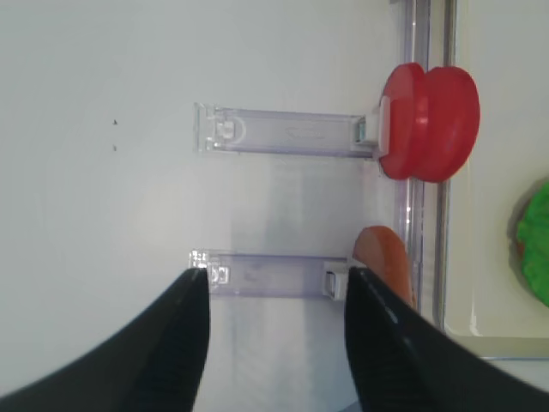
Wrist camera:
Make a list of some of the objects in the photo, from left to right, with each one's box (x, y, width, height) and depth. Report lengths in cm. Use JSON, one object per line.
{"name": "clear plastic rail", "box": [190, 250, 157, 50], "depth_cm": 33.7}
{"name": "clear plastic rail", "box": [195, 104, 194, 55], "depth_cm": 33.8}
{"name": "brown toy sausage", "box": [353, 226, 60, 80], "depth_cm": 27.2}
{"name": "red plastic toy", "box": [380, 63, 100, 119], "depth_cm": 27.5}
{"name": "beige plastic tray", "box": [438, 0, 111, 357], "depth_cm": 35.3}

